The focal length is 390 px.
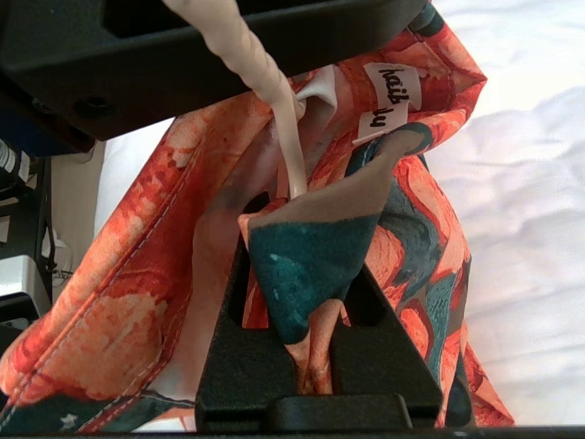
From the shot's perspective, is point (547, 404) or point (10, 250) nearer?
point (547, 404)

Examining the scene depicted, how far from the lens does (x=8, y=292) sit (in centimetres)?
45.9

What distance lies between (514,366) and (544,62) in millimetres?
313

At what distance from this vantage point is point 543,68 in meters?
0.429

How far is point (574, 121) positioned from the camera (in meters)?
0.395

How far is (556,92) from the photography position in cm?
41.4

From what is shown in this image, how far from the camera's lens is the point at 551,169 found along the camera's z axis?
1.255 feet

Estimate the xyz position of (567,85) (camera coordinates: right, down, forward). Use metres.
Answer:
(0.272, -0.133, 0.414)

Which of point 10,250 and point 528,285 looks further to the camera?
point 10,250

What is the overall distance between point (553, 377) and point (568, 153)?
20.3cm

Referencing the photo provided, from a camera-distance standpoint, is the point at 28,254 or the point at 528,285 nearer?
the point at 528,285

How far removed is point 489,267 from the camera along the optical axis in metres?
0.357

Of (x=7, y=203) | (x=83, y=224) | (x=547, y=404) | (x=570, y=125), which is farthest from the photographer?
(x=83, y=224)

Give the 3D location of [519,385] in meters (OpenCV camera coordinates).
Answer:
(0.170, 0.125, 0.310)

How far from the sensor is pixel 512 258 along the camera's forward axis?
0.356 metres

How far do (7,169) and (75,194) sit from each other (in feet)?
3.717

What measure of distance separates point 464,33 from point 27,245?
0.613 metres

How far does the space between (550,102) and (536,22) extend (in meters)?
0.111

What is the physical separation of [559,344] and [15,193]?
66.7cm

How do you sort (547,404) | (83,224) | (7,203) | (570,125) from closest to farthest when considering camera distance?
(547,404) → (570,125) → (7,203) → (83,224)

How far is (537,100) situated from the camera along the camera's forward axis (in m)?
0.416

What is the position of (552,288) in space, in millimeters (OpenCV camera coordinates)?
(208, 56, 334)

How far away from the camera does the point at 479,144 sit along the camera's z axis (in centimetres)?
41.4
